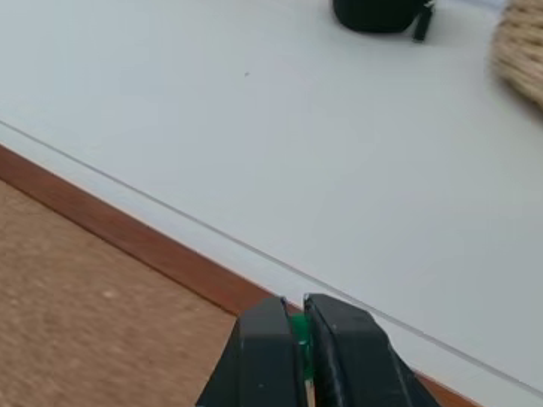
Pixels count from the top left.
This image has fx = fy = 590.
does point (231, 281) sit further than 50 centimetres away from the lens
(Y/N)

N

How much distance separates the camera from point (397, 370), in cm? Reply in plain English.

From where the picture was taken, point (397, 370) is about 7.3 centimetres away.

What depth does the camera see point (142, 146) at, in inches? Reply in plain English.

The camera is separated from point (142, 146) by 12.2 inches.

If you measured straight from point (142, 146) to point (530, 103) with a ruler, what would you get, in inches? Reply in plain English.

Point (142, 146) and point (530, 103) sit about 9.6 inches from each other.

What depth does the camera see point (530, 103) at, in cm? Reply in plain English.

Seen from the camera, point (530, 103) lies at a depth of 38.1 centimetres.

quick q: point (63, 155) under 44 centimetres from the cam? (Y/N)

Y

